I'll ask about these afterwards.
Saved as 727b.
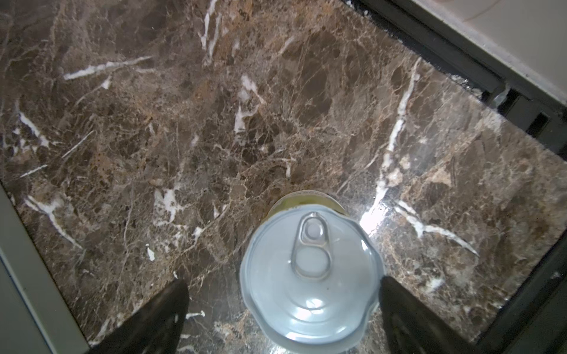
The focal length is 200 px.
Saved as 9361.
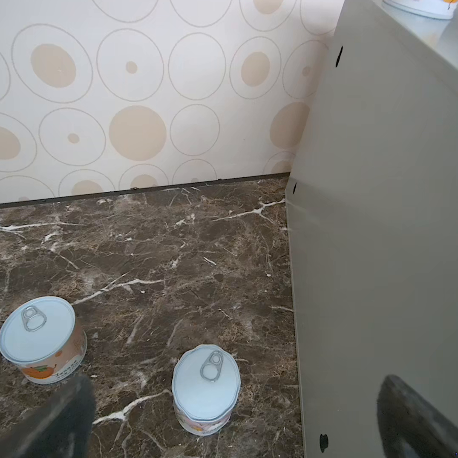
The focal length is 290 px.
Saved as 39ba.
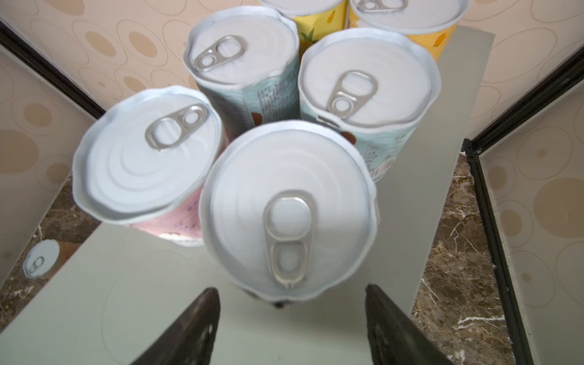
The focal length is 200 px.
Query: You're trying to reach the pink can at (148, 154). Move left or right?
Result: Left.
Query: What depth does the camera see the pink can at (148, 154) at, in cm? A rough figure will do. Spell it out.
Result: Ten centimetres.
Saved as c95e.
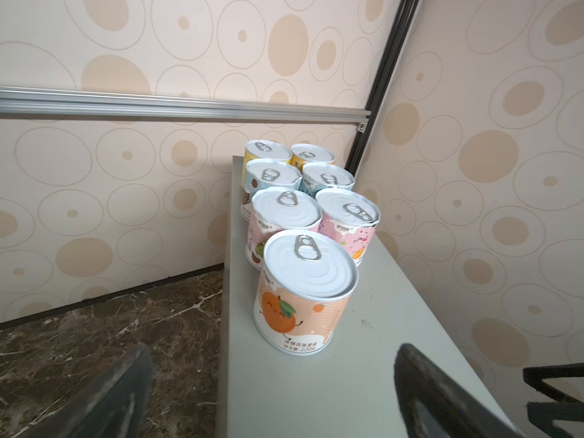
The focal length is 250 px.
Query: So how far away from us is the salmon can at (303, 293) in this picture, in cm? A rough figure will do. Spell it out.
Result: Seventeen centimetres.
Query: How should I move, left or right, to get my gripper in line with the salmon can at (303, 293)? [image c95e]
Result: Right.
